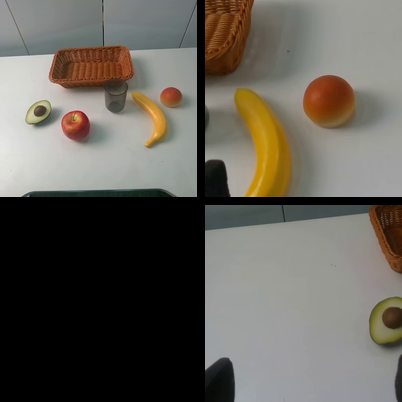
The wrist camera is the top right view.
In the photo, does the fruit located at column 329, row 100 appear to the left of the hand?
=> Yes.
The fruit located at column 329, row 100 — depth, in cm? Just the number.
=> 41
